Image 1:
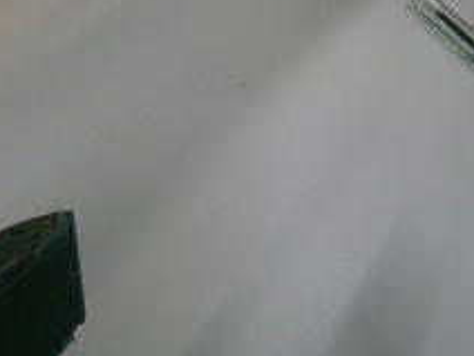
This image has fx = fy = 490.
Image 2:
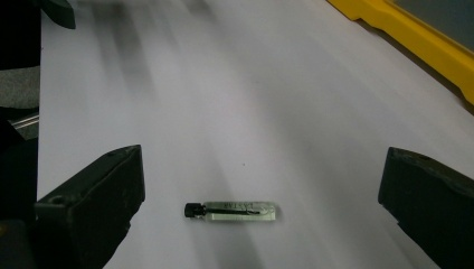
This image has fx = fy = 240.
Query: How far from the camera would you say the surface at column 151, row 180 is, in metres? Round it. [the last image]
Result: ~0.16 metres
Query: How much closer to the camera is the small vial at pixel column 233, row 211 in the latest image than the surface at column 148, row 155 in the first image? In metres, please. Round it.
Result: 0.04 metres
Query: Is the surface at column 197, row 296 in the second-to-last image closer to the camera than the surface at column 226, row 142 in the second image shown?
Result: yep
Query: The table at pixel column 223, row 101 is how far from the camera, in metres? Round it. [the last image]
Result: ~0.19 metres
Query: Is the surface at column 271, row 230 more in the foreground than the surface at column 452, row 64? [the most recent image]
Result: yep
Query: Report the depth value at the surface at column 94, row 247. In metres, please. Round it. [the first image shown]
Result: ~0.15 metres
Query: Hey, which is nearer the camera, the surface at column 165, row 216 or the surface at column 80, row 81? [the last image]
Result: the surface at column 165, row 216
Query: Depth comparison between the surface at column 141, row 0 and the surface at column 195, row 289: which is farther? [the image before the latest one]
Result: the surface at column 141, row 0
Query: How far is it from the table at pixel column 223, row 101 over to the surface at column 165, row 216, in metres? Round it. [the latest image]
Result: ~0.09 metres
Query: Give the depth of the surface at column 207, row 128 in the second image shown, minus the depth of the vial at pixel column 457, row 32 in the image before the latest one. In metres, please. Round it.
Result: -0.04 metres
